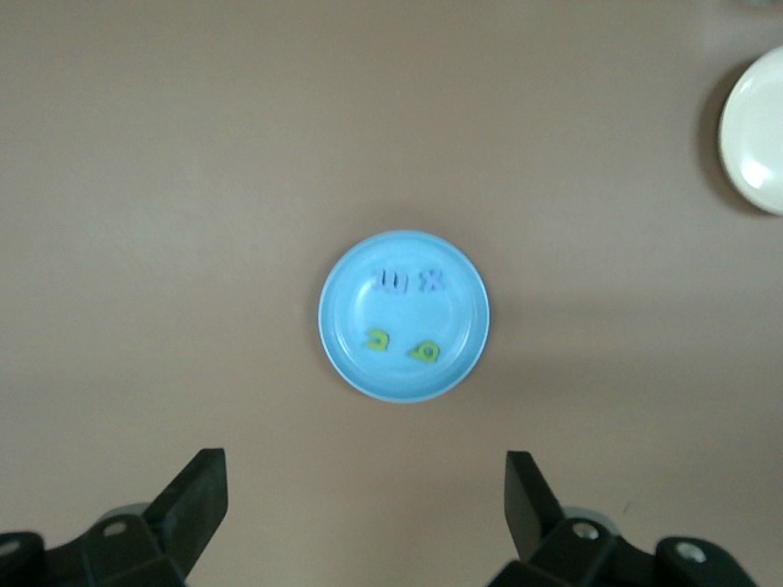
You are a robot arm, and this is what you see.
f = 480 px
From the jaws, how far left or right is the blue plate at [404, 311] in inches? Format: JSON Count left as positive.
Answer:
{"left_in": -0.8}
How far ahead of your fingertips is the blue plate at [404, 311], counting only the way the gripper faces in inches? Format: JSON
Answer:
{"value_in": 16.1}
